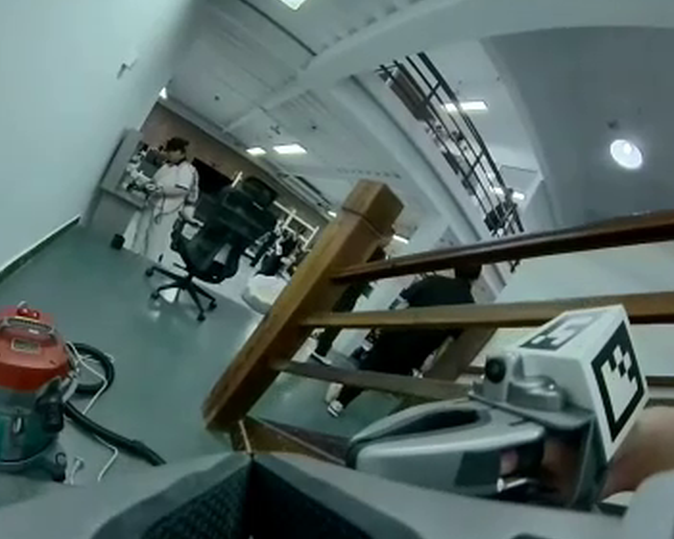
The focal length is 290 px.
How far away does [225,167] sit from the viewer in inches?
213.42

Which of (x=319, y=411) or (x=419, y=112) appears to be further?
(x=419, y=112)

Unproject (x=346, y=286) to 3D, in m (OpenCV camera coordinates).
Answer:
(0.039, 0.068, 1.179)

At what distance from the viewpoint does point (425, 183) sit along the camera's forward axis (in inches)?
146.36

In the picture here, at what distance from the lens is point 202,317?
6.843 feet

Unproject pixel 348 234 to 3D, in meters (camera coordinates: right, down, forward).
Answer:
(0.044, -0.128, 1.112)

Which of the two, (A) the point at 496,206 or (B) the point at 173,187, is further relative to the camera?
(A) the point at 496,206

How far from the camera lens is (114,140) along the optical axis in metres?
1.927

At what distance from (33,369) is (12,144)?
0.845m

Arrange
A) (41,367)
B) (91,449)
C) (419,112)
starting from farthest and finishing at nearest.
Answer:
(419,112)
(91,449)
(41,367)

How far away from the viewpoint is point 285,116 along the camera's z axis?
14.317ft

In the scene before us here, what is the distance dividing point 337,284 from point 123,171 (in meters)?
2.354

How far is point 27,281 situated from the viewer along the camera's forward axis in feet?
3.220

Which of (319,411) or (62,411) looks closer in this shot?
(62,411)

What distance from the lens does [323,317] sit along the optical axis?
3.475ft

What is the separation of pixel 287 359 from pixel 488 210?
4919 mm

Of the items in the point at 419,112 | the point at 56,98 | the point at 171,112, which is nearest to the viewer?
the point at 56,98

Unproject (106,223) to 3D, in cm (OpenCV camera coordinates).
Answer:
(-211.3, -52.2, 217.8)

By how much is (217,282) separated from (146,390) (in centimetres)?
116.6

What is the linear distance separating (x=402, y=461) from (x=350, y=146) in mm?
4730

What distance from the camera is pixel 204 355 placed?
1.678m

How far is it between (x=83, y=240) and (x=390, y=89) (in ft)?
11.012

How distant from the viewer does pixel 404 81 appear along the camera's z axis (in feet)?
11.055
